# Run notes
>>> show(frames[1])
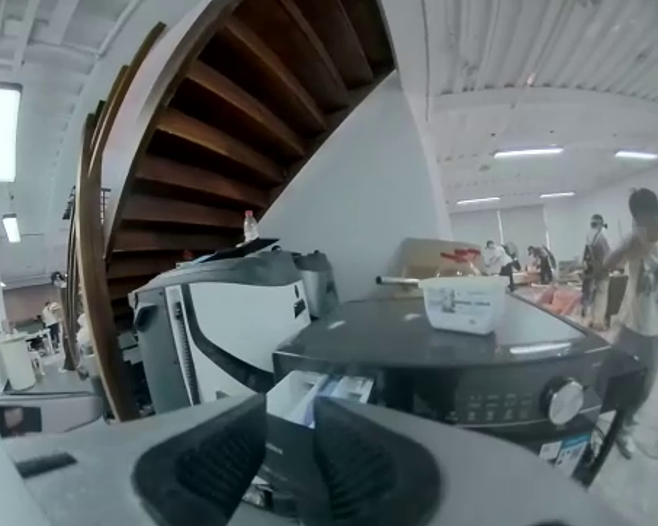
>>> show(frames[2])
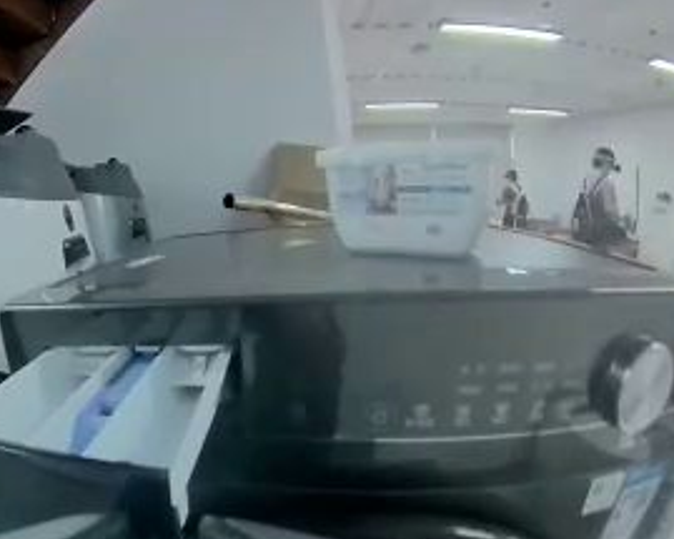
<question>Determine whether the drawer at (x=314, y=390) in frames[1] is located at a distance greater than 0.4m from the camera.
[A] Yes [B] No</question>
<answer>B</answer>
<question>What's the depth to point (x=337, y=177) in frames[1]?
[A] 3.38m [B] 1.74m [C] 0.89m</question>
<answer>B</answer>
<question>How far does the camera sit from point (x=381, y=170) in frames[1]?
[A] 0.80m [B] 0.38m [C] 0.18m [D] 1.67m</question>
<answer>D</answer>
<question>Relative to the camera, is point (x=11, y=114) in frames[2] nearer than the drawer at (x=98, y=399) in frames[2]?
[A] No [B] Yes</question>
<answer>A</answer>
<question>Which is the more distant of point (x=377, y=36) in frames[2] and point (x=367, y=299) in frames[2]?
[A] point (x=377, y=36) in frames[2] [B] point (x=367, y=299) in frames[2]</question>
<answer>A</answer>
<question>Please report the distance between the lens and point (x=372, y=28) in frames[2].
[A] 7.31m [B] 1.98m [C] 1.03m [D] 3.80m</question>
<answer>D</answer>
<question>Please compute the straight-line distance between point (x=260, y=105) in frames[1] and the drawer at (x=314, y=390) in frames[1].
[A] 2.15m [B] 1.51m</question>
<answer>B</answer>
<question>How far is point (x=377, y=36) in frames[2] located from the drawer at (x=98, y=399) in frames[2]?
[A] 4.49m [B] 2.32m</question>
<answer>A</answer>
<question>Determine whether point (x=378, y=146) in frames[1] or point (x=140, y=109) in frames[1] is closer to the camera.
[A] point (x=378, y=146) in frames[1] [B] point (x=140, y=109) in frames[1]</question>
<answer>B</answer>
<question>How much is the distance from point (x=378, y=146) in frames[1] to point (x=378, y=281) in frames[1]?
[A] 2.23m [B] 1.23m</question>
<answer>B</answer>
